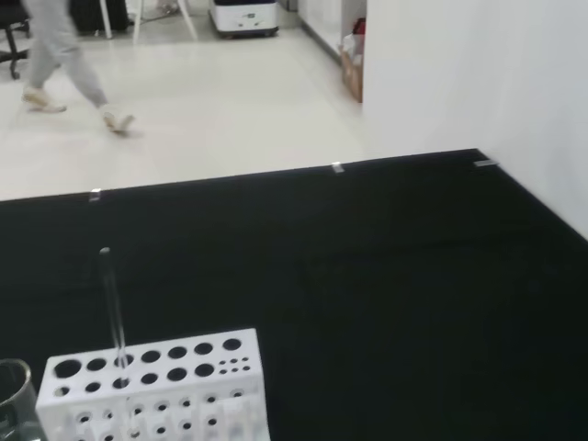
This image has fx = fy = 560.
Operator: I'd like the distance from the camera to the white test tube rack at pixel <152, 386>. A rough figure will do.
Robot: 2 feet.
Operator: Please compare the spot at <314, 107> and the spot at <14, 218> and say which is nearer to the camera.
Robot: The spot at <14, 218>.
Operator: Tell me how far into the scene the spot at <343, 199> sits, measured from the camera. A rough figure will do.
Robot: 4 feet.
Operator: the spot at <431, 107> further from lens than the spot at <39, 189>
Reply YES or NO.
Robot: NO.
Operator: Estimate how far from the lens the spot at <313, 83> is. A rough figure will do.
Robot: 12 feet.
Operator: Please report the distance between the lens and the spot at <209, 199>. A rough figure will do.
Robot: 4 feet.
